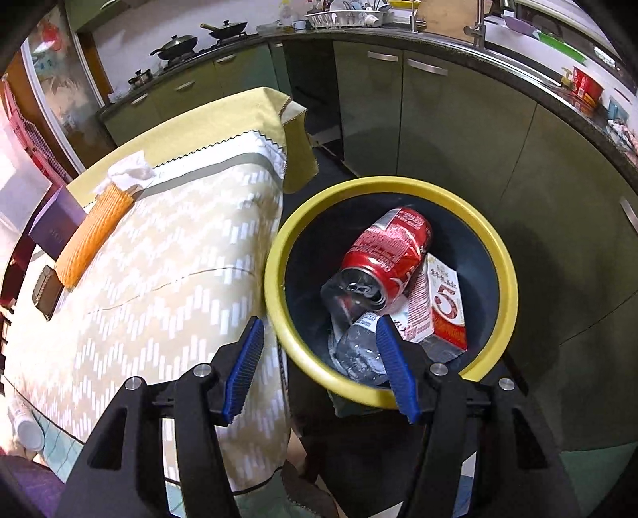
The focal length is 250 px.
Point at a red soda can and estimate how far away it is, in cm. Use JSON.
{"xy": [377, 267], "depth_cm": 21.5}
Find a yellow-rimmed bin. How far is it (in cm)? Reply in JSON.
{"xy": [311, 245], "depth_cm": 25.6}
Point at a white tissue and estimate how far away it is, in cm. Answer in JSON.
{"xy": [131, 171], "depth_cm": 23.2}
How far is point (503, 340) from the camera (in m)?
0.145
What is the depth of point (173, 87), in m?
1.105
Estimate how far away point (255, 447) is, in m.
0.114
